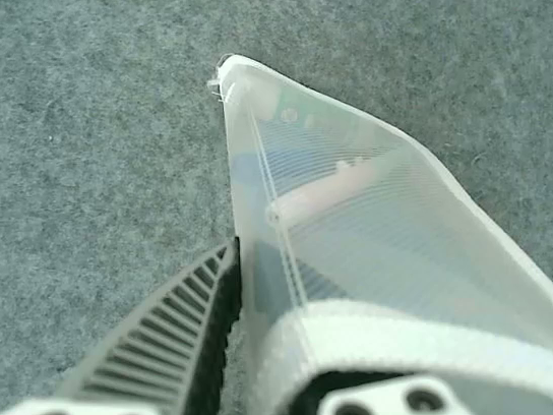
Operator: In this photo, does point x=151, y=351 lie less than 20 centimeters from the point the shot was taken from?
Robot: Yep.
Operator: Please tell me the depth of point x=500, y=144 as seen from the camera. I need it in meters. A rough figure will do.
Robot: 0.29 meters.
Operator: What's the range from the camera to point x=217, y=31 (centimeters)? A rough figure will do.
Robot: 25 centimeters.
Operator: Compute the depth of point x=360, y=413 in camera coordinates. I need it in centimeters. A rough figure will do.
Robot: 7 centimeters.
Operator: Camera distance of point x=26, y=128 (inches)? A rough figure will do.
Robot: 9 inches.
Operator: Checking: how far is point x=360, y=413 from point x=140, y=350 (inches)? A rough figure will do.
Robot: 2 inches.
